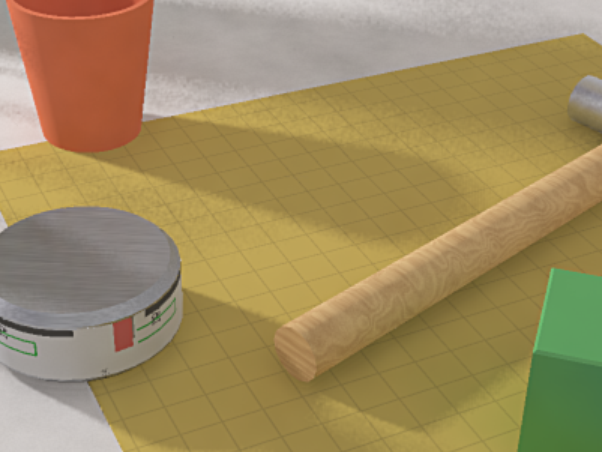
From the camera's viewpoint, the farther of the hammer at (523, 219) and pixel (443, 15) is pixel (443, 15).
The z-distance from the camera to pixel (185, 110) is 0.70 m.
Measured from the camera, the cup at (84, 53) is 0.61 m away.
